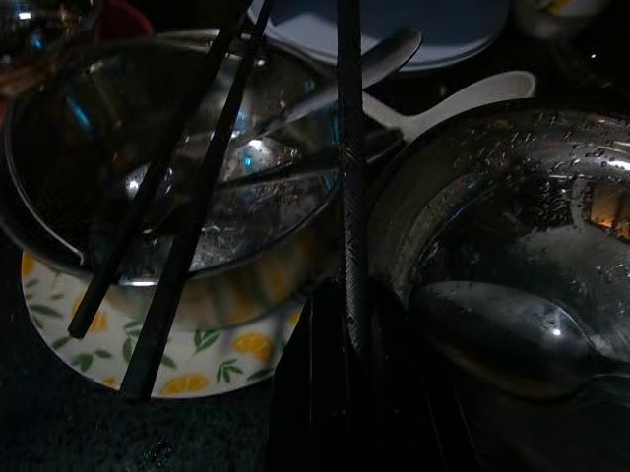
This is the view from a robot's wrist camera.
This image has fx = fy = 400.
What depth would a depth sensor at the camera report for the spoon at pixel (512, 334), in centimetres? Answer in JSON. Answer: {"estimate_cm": 15.9}
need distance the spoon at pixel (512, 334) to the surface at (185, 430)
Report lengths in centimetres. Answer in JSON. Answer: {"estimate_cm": 13.9}
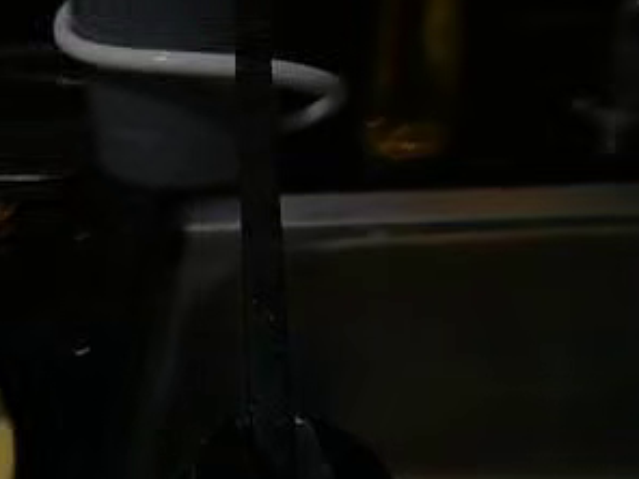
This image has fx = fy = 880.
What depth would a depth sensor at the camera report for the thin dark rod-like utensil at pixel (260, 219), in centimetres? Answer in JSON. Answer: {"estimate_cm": 11.6}
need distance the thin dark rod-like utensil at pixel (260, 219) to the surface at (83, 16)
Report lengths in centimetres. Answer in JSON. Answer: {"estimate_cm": 36.2}
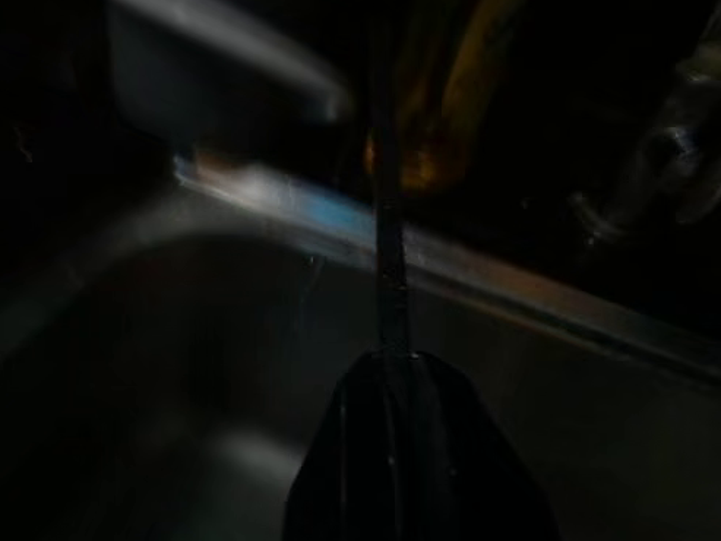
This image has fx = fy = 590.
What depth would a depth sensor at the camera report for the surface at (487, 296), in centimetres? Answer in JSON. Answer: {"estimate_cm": 32.3}
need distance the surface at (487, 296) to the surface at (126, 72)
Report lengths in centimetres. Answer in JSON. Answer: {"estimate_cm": 22.3}
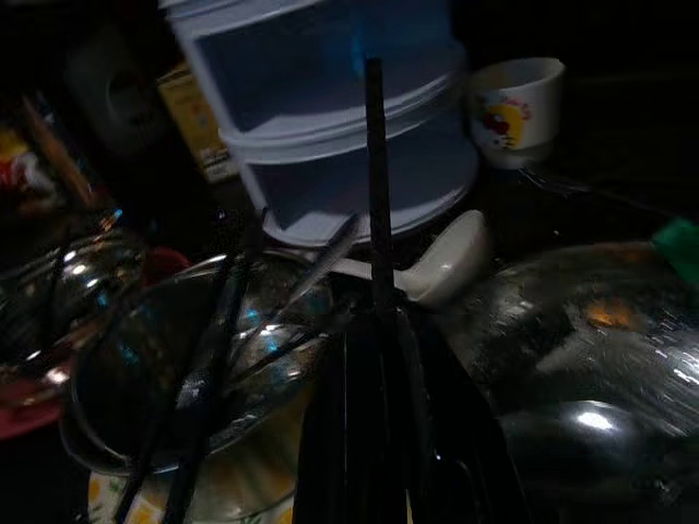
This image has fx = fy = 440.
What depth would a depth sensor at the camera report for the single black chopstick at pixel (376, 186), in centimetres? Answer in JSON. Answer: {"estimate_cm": 12.0}
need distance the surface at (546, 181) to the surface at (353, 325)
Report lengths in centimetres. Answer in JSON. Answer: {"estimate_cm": 35.6}
